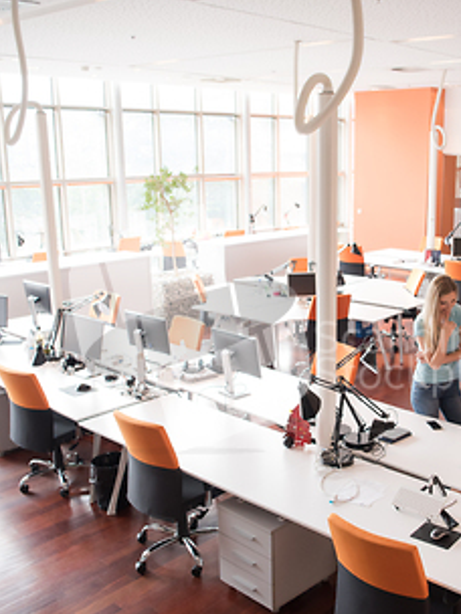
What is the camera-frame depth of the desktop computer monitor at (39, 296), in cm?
665.0
